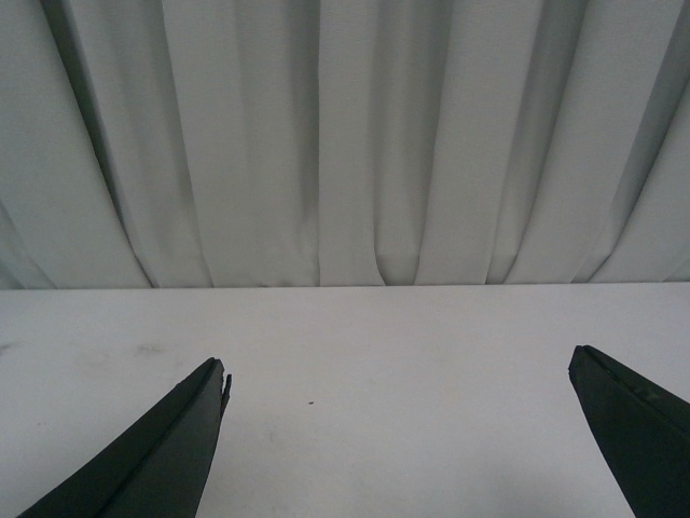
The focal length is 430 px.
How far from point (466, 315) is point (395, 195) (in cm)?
17.8

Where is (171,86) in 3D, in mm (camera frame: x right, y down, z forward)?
(-178, -182, 437)

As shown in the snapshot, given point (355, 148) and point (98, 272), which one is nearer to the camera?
point (355, 148)

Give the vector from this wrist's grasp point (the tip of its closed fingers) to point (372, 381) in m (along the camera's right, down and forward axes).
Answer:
(0.020, 0.099, 0.346)

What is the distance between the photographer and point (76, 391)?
1.429 ft

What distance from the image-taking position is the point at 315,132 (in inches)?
18.42

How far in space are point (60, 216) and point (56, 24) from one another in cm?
21.2

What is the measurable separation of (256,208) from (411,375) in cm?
25.9

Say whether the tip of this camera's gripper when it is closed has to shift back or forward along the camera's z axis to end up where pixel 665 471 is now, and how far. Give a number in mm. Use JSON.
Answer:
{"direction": "back", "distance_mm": 28}

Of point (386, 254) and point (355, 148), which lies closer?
point (355, 148)

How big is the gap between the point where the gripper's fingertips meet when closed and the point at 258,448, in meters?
0.32

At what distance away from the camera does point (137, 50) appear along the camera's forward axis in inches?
16.32

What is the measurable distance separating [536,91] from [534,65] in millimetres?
28

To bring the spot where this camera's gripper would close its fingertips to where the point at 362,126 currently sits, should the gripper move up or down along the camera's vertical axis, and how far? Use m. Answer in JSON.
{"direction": "up", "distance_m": 0.165}

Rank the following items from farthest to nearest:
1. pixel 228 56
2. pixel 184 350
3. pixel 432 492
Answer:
pixel 184 350
pixel 228 56
pixel 432 492

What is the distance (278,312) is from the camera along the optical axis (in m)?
0.55

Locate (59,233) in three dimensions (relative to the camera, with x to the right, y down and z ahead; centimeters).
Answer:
(-35.7, -3.8, 53.2)

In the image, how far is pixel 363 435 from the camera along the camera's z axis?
1.271ft

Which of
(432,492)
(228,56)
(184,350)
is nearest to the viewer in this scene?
(432,492)

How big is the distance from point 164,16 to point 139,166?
0.530 feet

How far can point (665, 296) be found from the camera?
23.05 inches

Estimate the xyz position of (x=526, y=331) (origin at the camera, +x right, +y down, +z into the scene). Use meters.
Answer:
(0.220, 0.082, 0.519)

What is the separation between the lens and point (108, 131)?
0.45 meters

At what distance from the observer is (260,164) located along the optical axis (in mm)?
475

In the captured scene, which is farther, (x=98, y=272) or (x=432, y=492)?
(x=98, y=272)

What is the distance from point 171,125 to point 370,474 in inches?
15.64

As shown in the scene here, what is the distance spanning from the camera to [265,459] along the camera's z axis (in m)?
0.36
